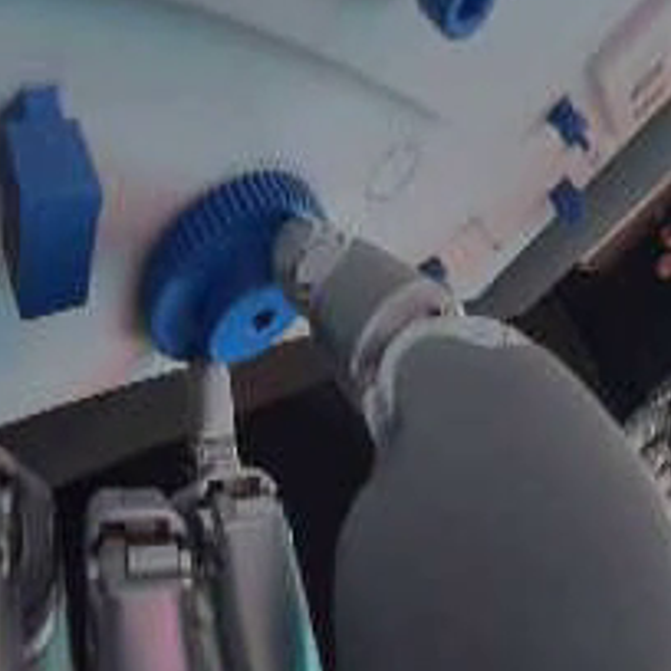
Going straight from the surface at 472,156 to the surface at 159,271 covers 13.7 cm.
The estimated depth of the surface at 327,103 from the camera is 11.6 cm.
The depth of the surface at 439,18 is 7.4 cm.
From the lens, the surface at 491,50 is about 13.1 cm away.
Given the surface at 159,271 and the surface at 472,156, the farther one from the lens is the surface at 472,156.
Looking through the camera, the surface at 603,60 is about 17.2 cm away.
